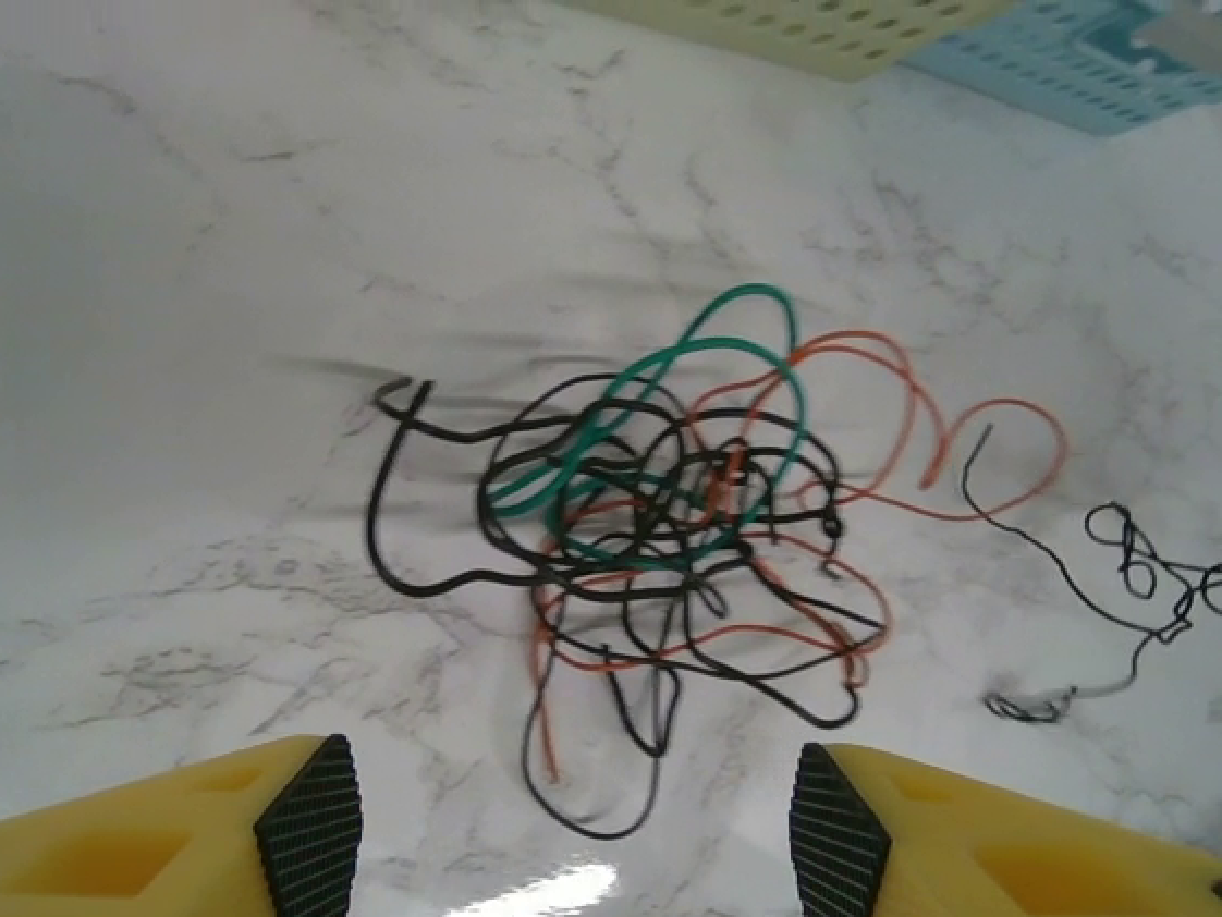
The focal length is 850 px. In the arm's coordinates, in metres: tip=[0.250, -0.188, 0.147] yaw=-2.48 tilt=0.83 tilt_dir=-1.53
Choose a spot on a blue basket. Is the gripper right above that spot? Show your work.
Blue basket: pixel (1074, 64)
Spot straight below the gripper: (283, 700)
Gap right in the image ~ 0.304 m
Gap up in the image ~ 0.262 m
Image right, in the arm's axes = (cos(yaw), sin(yaw)) = (cos(-2.48), sin(-2.48)) = (-0.789, -0.614)
Image up, in the arm's axes = (-sin(yaw), cos(yaw)) = (0.614, -0.789)
Move = gap right * image right + gap up * image up = 0.304 * (-0.789, -0.614) + 0.262 * (0.614, -0.789) = (-0.079, -0.393) m
New position = tip + move = (0.250, -0.188) + (-0.079, -0.393) = (0.171, -0.581) m
Length of the move = sqrt((-0.079)**2 + (-0.393)**2) = 0.401 m
Lined up (within 0.02 m)? 0.401 >= 0.02, so no
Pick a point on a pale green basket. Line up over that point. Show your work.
Pale green basket: pixel (831, 38)
Spot straight below the gripper: (283, 700)
Gap right in the image ~ 0.170 m
Gap up in the image ~ 0.230 m
Image right, in the arm's axes = (cos(yaw), sin(yaw)) = (cos(-2.48), sin(-2.48)) = (-0.789, -0.614)
Image up, in the arm's axes = (-sin(yaw), cos(yaw)) = (0.614, -0.789)
Move = gap right * image right + gap up * image up = 0.170 * (-0.789, -0.614) + 0.230 * (0.614, -0.789) = (0.007, -0.286) m
New position = tip + move = (0.250, -0.188) + (0.007, -0.286) = (0.257, -0.474) m
Length of the move = sqrt(0.007**2 + (-0.286)**2) = 0.286 m
Lined up before the move (within 0.02 m)? 0.286 >= 0.02, so no
